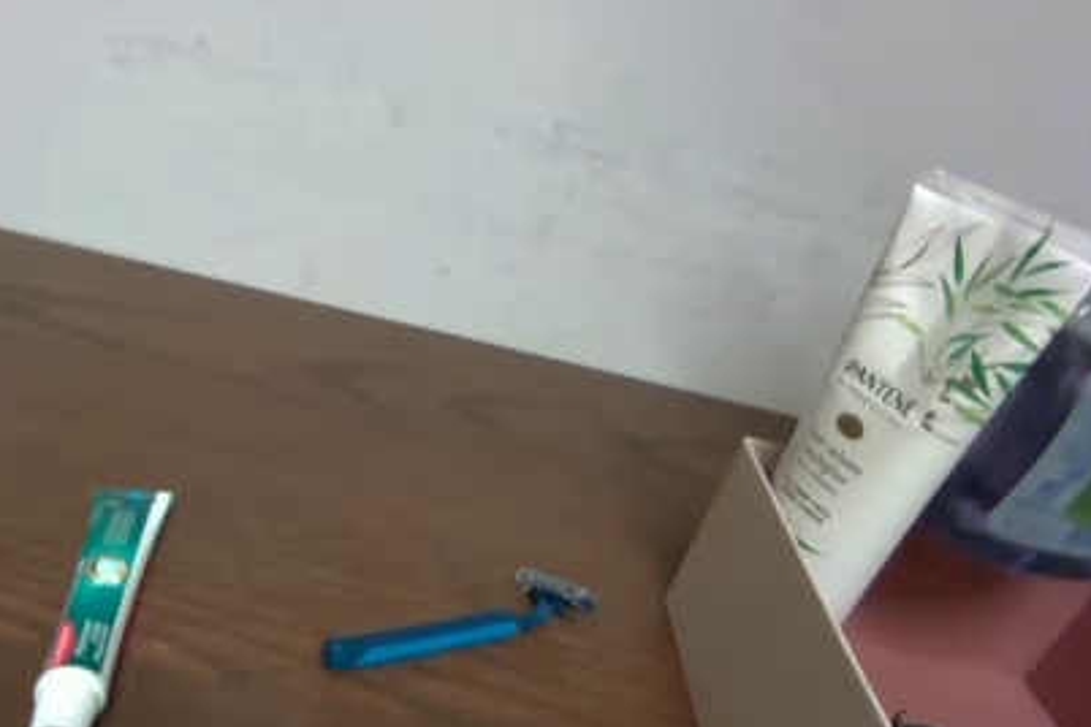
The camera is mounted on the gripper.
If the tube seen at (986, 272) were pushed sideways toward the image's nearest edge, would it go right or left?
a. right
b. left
a
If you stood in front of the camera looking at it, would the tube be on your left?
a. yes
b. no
a
